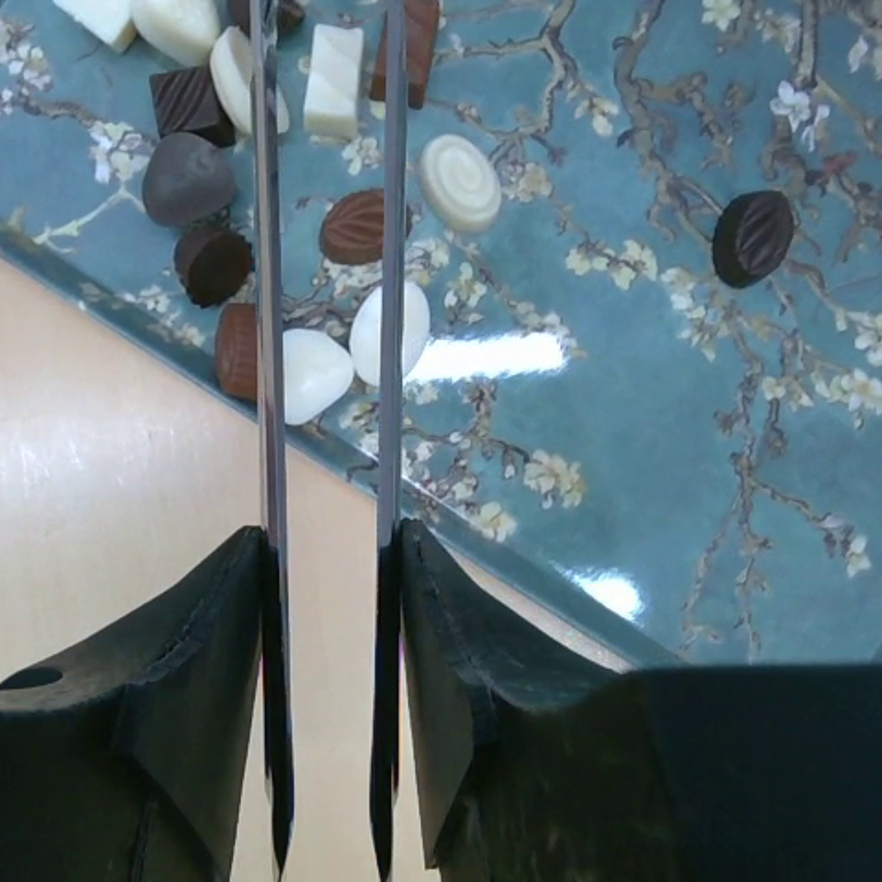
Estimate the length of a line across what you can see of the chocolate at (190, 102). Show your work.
Physical span ≈ 2.4 cm
Edge pixels: (183, 68), (197, 135)
Span in pixels = sqrt((197 - 183)^2 + (135 - 68)^2) = 68 px
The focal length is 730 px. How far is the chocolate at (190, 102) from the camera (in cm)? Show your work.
Distance from the camera = focal length * physical span / span in pixels = 730 * 2.4 / 68 = 25.8 cm
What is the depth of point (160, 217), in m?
0.26
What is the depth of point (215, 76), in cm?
25.4
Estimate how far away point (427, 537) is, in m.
0.13
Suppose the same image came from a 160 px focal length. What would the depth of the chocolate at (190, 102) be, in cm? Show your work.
Distance from the camera = focal length * physical span / span in pixels = 160 * 2.4 / 68 = 5.6 cm
